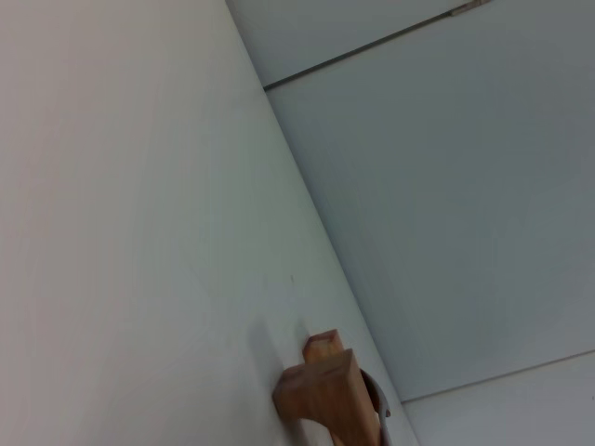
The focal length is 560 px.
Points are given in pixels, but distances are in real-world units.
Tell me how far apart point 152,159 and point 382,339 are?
0.481 meters

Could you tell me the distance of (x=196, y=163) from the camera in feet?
0.741

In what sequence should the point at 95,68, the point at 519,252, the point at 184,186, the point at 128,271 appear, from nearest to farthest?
1. the point at 128,271
2. the point at 95,68
3. the point at 184,186
4. the point at 519,252

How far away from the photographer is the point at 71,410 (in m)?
0.100

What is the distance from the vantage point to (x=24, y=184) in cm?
11.2

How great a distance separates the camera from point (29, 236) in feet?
0.350

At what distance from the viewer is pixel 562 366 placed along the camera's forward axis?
624 mm

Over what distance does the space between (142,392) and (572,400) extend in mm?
650

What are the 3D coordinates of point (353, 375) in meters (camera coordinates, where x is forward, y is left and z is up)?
(0.203, -0.022, -0.054)

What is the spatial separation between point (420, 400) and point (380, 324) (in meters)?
0.112

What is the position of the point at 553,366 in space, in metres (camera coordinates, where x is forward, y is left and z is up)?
(0.623, -0.286, -0.154)

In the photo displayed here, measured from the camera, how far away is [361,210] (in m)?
0.558

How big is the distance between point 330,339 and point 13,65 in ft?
0.649

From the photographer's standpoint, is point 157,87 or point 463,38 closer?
point 157,87

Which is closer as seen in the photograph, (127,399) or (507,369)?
(127,399)

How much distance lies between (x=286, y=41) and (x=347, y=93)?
7.0 centimetres

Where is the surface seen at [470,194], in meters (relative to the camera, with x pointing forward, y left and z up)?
(0.547, -0.173, 0.030)

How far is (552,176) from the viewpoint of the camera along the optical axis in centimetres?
53.6

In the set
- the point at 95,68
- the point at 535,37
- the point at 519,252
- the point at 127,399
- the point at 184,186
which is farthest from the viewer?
the point at 519,252

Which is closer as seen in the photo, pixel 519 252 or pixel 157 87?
pixel 157 87

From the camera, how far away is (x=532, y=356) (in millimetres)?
619

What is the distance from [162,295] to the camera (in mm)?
150

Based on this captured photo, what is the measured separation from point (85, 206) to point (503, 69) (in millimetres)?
455
